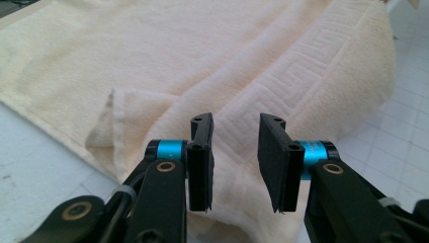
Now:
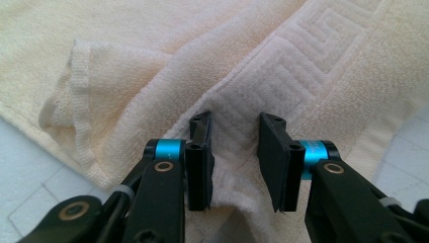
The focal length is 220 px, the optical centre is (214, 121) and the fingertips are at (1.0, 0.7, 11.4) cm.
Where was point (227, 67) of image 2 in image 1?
[220, 102]
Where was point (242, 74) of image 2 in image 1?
[232, 107]
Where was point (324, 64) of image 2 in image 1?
[290, 101]
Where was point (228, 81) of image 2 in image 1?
[222, 111]
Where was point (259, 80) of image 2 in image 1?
[244, 111]
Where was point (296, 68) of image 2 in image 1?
[270, 104]
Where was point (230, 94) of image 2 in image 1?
[224, 120]
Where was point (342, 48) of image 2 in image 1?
[304, 90]
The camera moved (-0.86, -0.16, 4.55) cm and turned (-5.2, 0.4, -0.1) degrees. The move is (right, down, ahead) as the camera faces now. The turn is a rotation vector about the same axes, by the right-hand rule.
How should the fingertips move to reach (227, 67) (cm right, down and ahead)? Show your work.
In image 1: (220, 102)
Lens distortion: small, but the parallax is too slight for a reliable depth
Depth: about 11.9 cm
Right of the camera = (x - centre x) * depth / focal length = (227 - 214) * 11.9 / 220 = 0.7 cm
Down from the camera = (y - centre y) * depth / focal length = (67 - 121) * 11.9 / 220 = -2.9 cm
From the fingertips = (right, down, depth) - fingertips = (0.7, -2.9, 11.9) - (1.0, 0.7, 11.4) = (-0.3, -3.6, 0.5) cm
Would the fingertips close on that exact spot? no
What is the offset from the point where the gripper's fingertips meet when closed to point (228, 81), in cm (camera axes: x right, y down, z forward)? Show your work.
In image 1: (222, 111)
Lens distortion: small
Without the rotation = (222, 111) rotated by (5.2, -0.4, 0.1) degrees = (221, 91)
Disparity in y = 91 - 81 = 10 px
Pixels from centre = 91 - 121 = -30 px
Depth = (focal length * move down - pixels from centre * move ahead) / disparity = (220 * (-0.16) - (-30) * 4.55) / 10 = (-35.2 - (-136.5)) / 10 = 101.3 / 10 = 10.1 cm
Right of the camera = (x - centre x) * depth / focal length = (228 - 214) * 10.1 / 220 = 0.6 cm
Down from the camera = (y - centre y) * depth / focal length = (81 - 121) * 10.1 / 220 = -1.8 cm
From the fingertips = (right, down, depth) - fingertips = (0.6, -1.8, 10.1) - (1.0, 0.7, 11.4) = (-0.4, -2.5, -1.3) cm
Would the fingertips close on that exact spot? no
